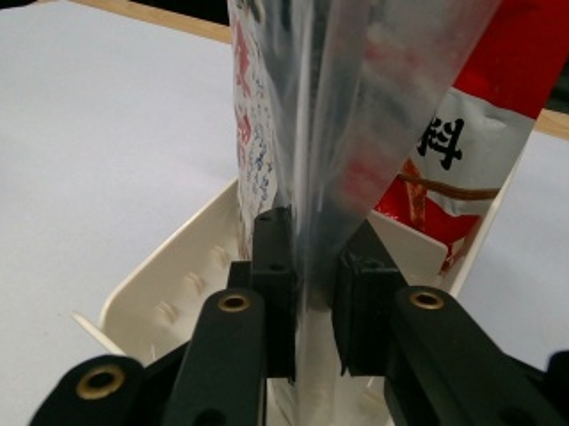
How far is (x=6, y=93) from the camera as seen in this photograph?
410mm

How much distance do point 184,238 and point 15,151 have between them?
23.7 cm

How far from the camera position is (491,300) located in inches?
10.06

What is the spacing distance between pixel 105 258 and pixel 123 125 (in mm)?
158

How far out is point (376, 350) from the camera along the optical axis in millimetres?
79

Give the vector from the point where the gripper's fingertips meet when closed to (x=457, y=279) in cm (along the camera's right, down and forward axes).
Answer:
(7.2, 2.3, 6.3)

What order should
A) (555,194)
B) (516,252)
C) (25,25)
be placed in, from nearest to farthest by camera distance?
1. (516,252)
2. (555,194)
3. (25,25)

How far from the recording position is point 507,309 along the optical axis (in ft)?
0.824

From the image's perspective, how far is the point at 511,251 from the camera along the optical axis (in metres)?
0.281

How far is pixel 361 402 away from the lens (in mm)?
209

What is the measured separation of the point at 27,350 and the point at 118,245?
0.280 ft

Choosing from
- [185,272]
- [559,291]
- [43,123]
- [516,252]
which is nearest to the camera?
[185,272]

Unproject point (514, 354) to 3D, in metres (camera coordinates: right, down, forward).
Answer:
(0.137, 0.084, 0.233)

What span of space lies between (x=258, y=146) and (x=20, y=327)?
21.0 centimetres

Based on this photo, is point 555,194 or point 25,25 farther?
point 25,25

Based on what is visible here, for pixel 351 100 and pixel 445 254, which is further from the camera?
pixel 445 254

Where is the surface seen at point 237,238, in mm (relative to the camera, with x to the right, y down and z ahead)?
(-32, 17, 260)

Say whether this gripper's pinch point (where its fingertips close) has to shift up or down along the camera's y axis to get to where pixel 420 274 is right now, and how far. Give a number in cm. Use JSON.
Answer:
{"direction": "down", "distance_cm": 2.8}

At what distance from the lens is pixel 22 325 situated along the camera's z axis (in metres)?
0.240

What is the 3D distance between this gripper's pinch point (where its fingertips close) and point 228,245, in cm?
15.7

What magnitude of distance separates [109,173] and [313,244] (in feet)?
0.963

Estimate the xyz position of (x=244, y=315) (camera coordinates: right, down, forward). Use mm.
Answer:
(-7, 18, 66)

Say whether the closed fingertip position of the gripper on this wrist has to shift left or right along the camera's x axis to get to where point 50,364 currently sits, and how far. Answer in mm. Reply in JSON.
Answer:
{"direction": "left", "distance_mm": 145}

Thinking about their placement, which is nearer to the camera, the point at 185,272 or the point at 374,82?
the point at 374,82

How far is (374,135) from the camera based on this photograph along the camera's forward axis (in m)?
0.078

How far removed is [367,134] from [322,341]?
0.049m

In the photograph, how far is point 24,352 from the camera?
9.02 inches
